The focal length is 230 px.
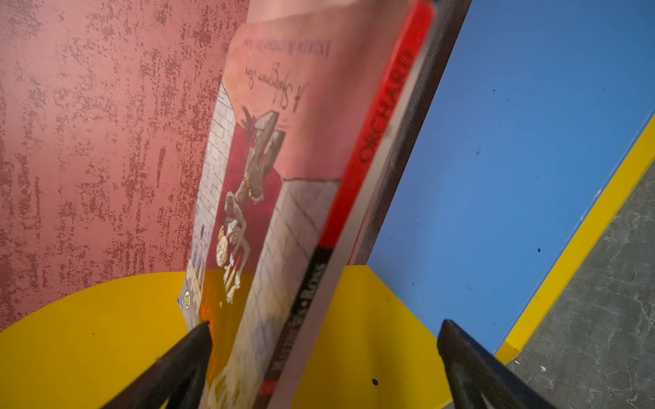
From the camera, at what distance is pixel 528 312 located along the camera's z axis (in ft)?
1.066

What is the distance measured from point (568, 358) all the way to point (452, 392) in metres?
0.361

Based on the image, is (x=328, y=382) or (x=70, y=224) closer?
(x=328, y=382)

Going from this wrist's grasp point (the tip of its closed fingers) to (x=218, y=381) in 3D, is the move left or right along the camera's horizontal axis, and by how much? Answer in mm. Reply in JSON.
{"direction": "left", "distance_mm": 52}

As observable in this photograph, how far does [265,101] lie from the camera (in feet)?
0.316

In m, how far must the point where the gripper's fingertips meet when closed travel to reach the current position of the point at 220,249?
0.074

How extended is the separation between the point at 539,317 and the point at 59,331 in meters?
0.514

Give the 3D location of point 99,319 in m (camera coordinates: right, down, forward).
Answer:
(-0.179, 0.086, 0.183)

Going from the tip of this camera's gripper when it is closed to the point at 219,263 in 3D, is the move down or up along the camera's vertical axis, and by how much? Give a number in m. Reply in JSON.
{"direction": "up", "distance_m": 0.019}

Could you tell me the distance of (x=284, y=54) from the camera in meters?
0.088

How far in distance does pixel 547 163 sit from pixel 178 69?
0.479m

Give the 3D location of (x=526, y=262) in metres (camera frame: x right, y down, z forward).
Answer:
(0.204, 0.056, 0.232)

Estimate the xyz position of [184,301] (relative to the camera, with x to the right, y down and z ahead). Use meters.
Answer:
(-0.119, 0.078, 0.194)

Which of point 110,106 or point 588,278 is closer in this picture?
point 588,278

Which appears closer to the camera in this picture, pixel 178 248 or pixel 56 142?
pixel 56 142

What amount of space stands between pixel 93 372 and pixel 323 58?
22.6 cm

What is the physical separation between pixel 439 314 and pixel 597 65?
282 mm

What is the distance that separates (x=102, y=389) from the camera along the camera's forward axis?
0.479ft

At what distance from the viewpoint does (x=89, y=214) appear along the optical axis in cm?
35.5

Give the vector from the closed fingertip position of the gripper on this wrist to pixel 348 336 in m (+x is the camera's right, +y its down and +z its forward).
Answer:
(0.027, 0.088, 0.161)

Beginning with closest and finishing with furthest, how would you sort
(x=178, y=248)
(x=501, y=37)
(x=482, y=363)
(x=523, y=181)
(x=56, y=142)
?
(x=482, y=363)
(x=523, y=181)
(x=501, y=37)
(x=56, y=142)
(x=178, y=248)

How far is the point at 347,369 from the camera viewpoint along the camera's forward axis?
220 millimetres

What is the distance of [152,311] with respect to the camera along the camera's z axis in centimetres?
20.4

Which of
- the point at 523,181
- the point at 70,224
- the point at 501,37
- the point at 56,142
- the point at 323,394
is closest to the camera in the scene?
the point at 323,394

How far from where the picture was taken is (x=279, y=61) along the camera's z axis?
8.9cm

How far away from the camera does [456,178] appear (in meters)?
0.299

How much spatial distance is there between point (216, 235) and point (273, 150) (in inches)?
3.10
